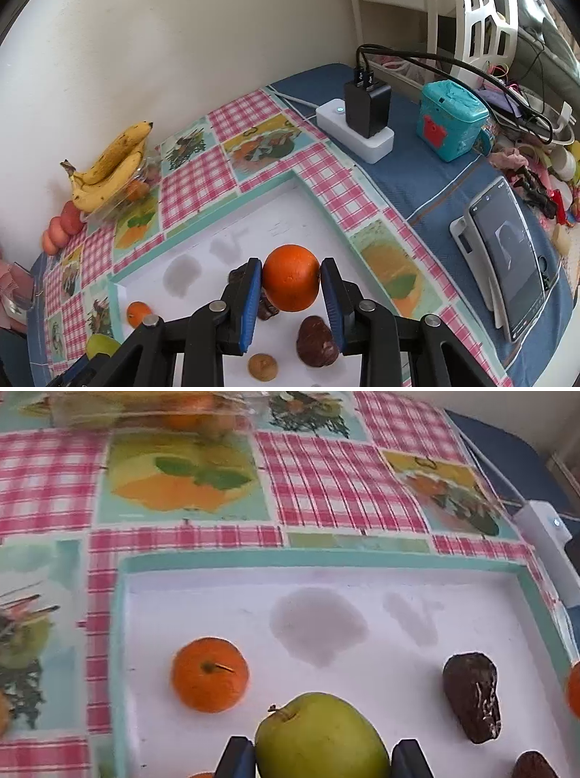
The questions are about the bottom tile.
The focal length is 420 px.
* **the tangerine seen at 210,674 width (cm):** 3.8
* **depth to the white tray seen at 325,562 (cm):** 25.0
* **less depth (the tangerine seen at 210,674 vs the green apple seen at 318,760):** green apple
